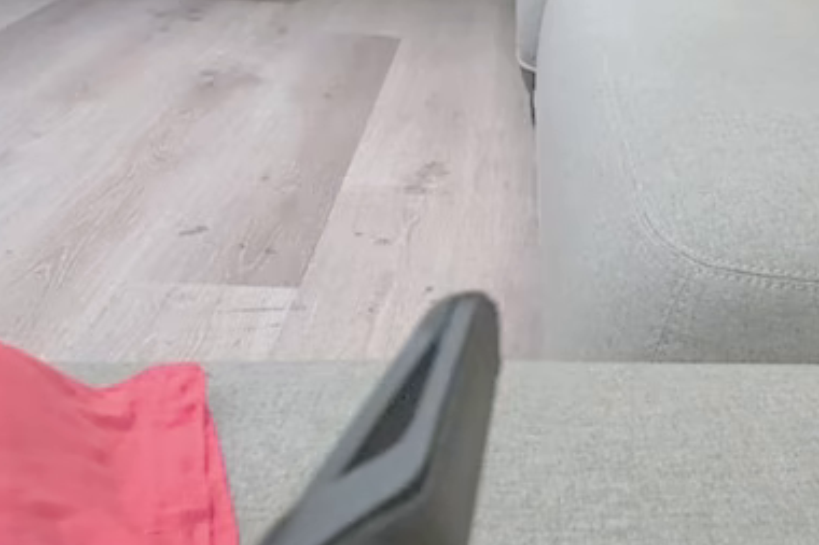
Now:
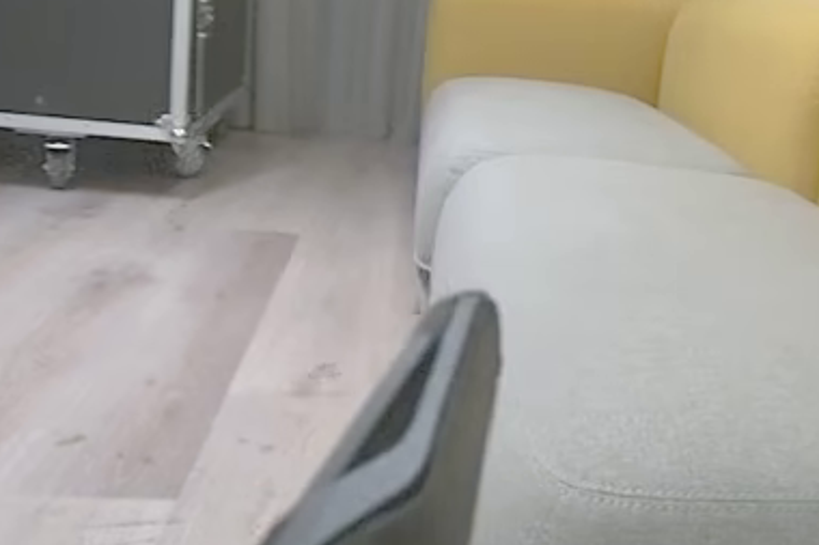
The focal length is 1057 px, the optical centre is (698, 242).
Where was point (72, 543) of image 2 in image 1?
[200, 327]
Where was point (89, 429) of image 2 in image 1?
[209, 221]
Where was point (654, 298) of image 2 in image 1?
[780, 80]
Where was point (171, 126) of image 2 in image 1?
out of view
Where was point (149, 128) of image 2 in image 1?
out of view
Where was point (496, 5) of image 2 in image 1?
out of view
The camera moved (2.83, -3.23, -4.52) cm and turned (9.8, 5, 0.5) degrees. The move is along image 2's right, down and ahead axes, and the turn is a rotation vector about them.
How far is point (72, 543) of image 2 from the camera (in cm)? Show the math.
Same point in image 1: (200, 327)
Lens distortion: too large to triangulate
Depth ≈ 104.1 cm
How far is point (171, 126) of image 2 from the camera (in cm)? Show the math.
Same point in image 1: out of view, so can't triangulate
Depth ≈ 235.4 cm
